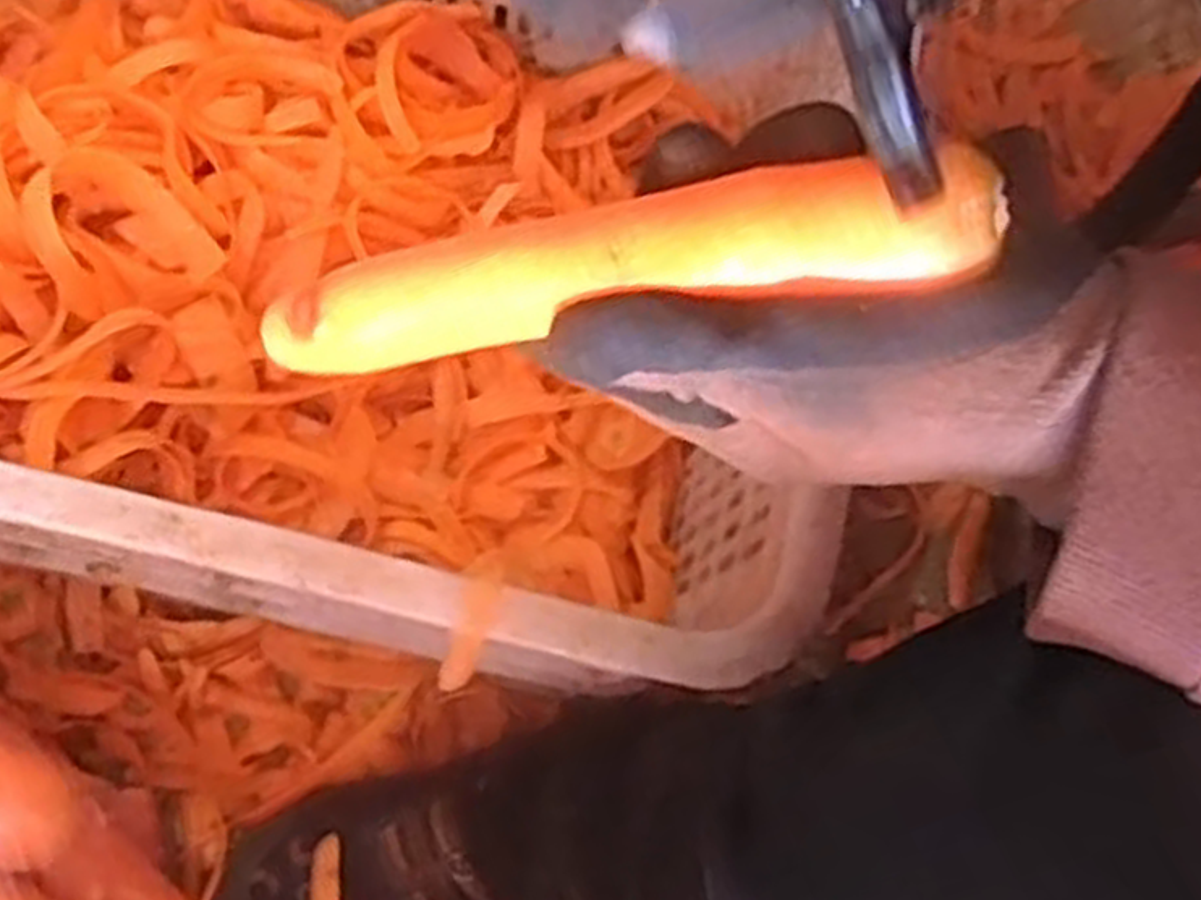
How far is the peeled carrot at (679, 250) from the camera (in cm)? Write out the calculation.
Endpoints: (264, 317), (1008, 202)
Actual size: about 18.8 cm
Size in the image = sqrt((1008 - 264)^2 + (317 - 202)^2) = 753 px
Focal length: about 1280 px
Distance = focal length * actual size / size in the image = 1280 * 18.8 / 753 = 32.0 cm
